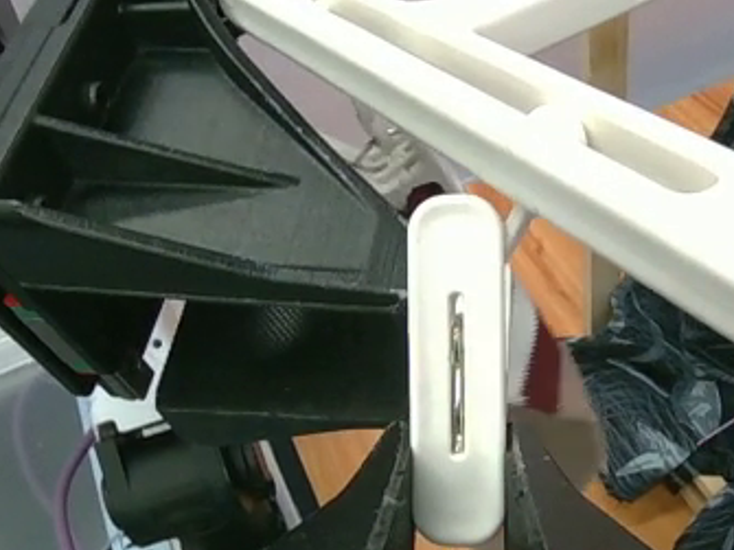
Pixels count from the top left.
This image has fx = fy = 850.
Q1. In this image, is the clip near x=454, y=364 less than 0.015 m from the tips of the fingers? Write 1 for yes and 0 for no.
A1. 0

